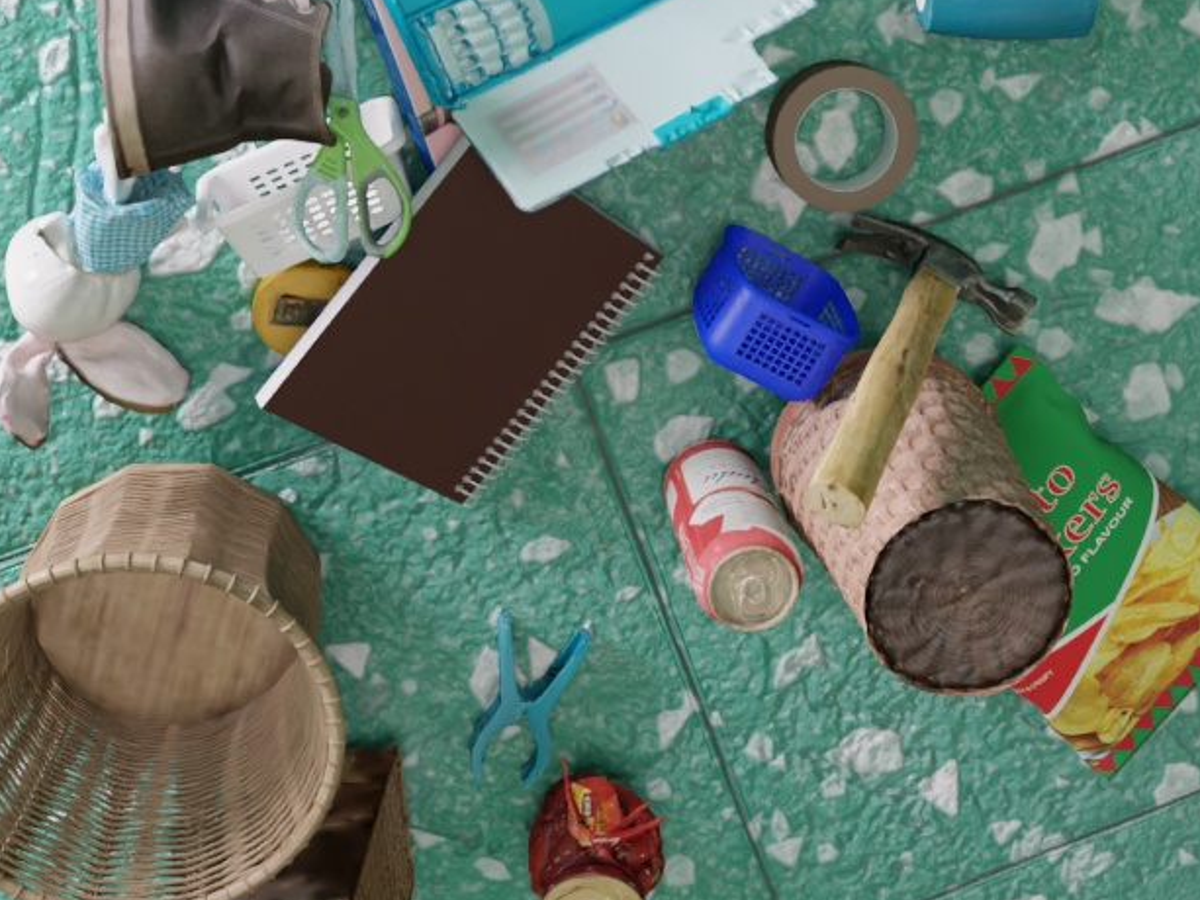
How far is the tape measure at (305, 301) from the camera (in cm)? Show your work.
Endpoints: (345, 265), (274, 352)
Real size ≈ 6.9 cm
Size in pixels = √((345 - 274)² + (352 - 265)²) = 112 px
Focal length ≈ 1800 px
Distance from the camera = focal length · real size / size in pixels = 1800 · 6.9 / 112 = 110.9 cm
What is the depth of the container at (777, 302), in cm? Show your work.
Endpoints: (699, 276), (847, 353)
Real size ≈ 10.5 cm
Size in pixels = √((847 - 699)² + (353 - 276)²) = 167 px
Distance from the camera = focal length · real size / size in pixels = 1800 · 10.5 / 167 = 113.2 cm
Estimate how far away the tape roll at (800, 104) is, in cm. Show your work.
Endpoints: (765, 136), (917, 136)
Real size ≈ 9.7 cm
Size in pixels = 917 - 765 = 152 px
Distance from the camera = focal length · real size / size in pixels = 1800 · 9.7 / 152 = 114.9 cm
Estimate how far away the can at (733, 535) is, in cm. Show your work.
Endpoints: (694, 442), (768, 628)
Real size ≈ 12.6 cm
Size in pixels = √((768 - 694)² + (628 - 442)²) = 200 px
Distance from the camera = focal length · real size / size in pixels = 1800 · 12.6 / 200 = 113.4 cm
